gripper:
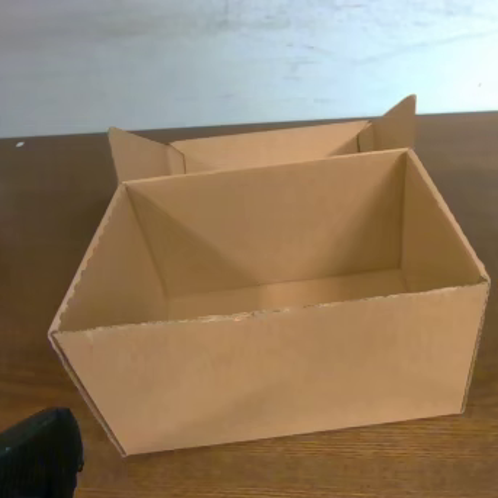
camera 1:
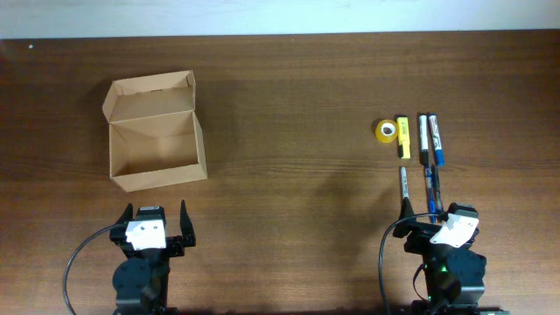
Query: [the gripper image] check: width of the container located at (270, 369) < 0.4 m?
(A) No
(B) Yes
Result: B
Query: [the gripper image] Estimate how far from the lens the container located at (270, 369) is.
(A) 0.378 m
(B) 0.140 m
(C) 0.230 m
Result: C
